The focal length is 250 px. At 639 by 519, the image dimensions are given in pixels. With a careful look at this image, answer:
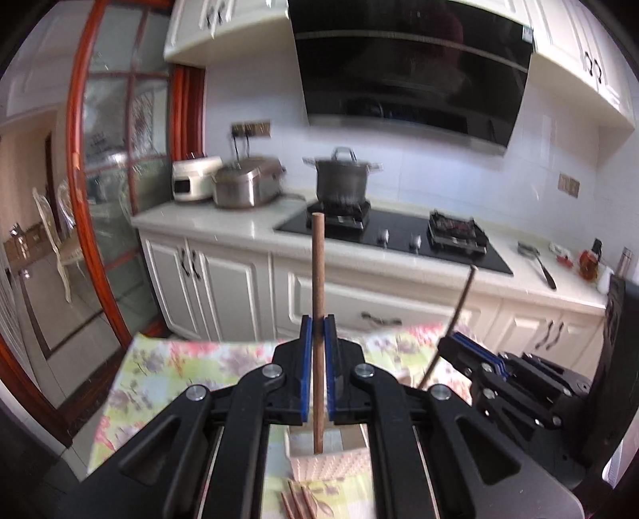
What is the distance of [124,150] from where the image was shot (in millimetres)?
884

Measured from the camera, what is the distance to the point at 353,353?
0.09 metres

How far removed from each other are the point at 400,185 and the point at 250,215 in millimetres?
693

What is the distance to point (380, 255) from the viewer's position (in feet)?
2.15

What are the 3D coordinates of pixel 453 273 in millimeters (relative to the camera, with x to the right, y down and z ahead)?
(360, 28, 589)

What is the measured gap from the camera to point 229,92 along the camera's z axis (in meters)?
1.09

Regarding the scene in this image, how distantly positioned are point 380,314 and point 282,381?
70.1 centimetres

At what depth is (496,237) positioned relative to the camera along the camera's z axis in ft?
2.90

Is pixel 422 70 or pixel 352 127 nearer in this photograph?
pixel 422 70

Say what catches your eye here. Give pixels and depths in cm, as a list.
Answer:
- brown chopstick (318, 264): 12.6 cm
- floral tablecloth (168, 371): 37.3 cm
- steel pot (342, 180): 80.3 cm
- white perforated basket (332, 455): 17.2 cm
- white kitchen counter (248, 236): 75.1 cm

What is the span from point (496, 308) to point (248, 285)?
0.83 metres

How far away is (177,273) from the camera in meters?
0.97

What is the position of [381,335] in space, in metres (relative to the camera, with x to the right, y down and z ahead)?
(0.140, 0.160, 0.517)

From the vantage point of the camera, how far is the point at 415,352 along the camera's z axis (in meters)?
0.47

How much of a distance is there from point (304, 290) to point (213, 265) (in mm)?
369

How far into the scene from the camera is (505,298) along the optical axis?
1.882 ft

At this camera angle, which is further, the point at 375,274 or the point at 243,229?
the point at 243,229

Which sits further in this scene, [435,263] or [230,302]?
[230,302]
